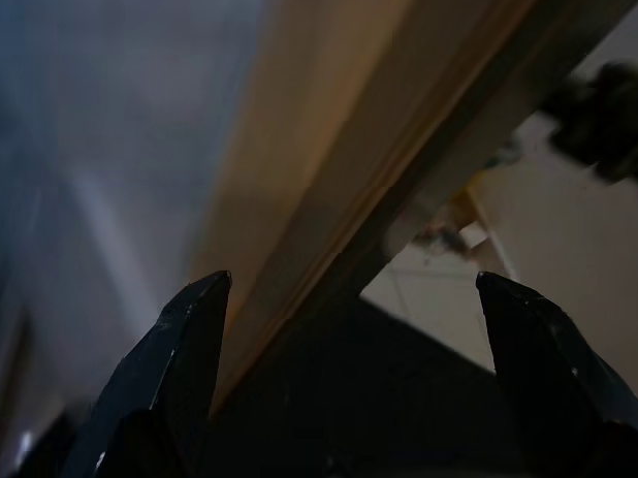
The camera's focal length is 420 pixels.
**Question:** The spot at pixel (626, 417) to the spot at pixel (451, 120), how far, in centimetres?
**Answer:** That's roughly 6.1cm.

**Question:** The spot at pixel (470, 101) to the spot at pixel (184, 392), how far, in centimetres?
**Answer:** That's roughly 7.9cm.

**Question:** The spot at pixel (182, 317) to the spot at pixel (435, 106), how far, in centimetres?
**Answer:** That's roughly 6.7cm.

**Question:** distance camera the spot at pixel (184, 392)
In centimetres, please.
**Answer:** The depth is 7.5cm.

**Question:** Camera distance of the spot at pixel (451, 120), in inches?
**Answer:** I'd estimate 3.5in.

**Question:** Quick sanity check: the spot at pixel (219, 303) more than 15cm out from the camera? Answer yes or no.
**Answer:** No

